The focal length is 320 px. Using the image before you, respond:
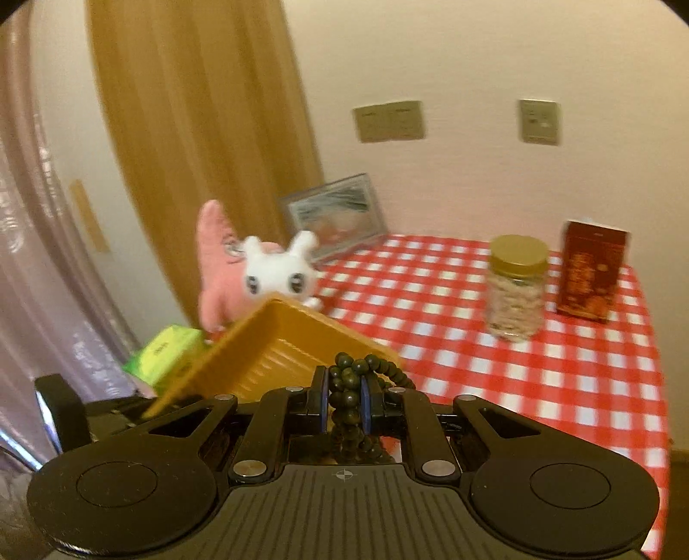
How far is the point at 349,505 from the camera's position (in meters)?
0.047

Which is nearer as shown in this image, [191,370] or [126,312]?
[191,370]

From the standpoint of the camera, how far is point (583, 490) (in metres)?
0.041

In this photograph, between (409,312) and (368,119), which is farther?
(368,119)

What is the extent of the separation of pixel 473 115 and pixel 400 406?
680 millimetres

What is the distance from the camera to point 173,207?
0.519 meters

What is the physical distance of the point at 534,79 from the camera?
0.440m

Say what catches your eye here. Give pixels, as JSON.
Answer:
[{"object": "dark bead strand", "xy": [347, 388]}]

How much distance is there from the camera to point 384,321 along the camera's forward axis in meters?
0.564

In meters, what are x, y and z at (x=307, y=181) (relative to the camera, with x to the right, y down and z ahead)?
(-0.094, -0.308, 0.812)

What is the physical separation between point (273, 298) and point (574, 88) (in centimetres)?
69.0

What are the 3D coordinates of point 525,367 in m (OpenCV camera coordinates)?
(0.265, 0.101, 0.408)

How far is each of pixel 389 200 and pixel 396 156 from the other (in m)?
0.123

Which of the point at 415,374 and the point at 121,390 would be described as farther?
the point at 121,390

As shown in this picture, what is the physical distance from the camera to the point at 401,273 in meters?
0.677

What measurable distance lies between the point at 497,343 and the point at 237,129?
648mm

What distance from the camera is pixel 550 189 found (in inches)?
22.00

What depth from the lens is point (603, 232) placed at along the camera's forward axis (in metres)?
0.346
